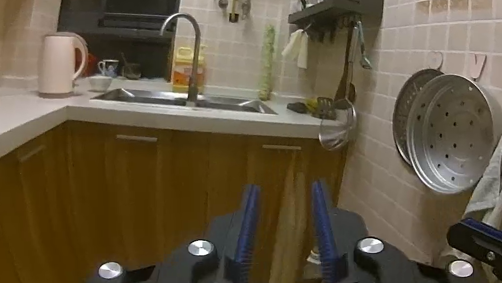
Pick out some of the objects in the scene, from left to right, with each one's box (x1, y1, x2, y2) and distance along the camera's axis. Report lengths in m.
- pink electric kettle: [38, 32, 88, 97]; 0.851 m
- stainless steel sink: [94, 89, 276, 115]; 1.328 m
- metal faucet: [160, 13, 201, 107]; 1.294 m
- metal steamer tray: [392, 68, 443, 166]; 0.788 m
- metal steamer tray: [406, 75, 497, 194]; 0.638 m

